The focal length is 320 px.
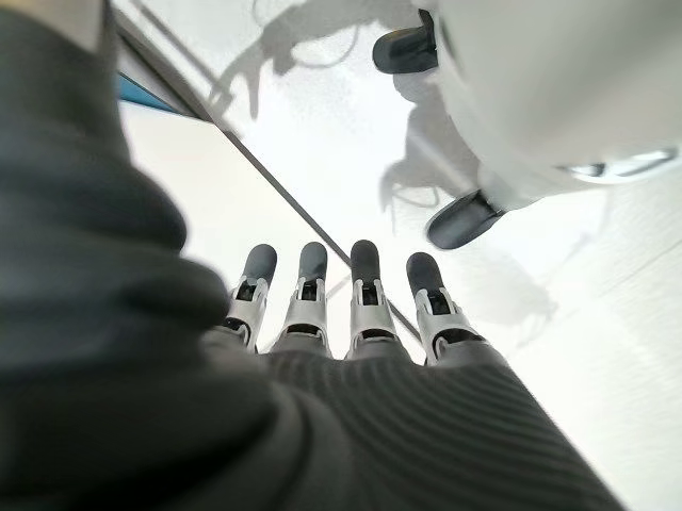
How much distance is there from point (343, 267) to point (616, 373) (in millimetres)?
470

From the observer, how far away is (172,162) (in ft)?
1.414

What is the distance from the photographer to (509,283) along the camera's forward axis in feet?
1.796

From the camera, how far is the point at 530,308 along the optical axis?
542 millimetres

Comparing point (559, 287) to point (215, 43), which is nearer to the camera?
point (559, 287)

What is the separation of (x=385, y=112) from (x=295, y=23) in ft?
0.791

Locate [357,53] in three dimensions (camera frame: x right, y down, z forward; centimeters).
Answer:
(7.8, -36.7, 57.4)

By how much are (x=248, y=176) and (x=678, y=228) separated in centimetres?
66.8

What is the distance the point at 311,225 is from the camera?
660mm

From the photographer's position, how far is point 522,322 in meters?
0.550

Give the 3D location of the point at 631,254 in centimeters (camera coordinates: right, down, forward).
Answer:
(47.5, -0.4, 47.1)

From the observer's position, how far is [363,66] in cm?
57.4

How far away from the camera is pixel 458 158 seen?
0.543 m

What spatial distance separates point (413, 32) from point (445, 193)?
0.844 feet

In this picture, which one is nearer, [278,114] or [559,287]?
[559,287]

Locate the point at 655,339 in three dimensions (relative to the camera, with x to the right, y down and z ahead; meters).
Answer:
(0.521, 0.125, 0.474)

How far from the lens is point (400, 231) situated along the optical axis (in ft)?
1.976

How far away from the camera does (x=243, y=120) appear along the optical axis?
66.9 centimetres

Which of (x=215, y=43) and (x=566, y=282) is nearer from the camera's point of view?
(x=566, y=282)

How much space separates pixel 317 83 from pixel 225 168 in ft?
0.810

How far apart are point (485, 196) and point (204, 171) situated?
442 millimetres
